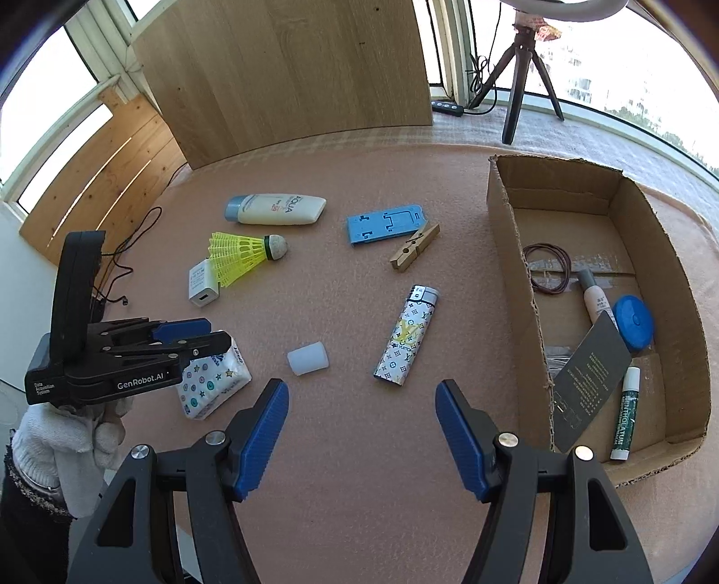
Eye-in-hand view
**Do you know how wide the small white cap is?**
~0.022 m

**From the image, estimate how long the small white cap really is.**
~0.031 m

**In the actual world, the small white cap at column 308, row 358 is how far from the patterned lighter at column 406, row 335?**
~0.078 m

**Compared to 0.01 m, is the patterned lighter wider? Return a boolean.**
true

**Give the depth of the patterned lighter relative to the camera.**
~0.202 m

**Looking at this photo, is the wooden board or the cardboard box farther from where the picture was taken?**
the wooden board

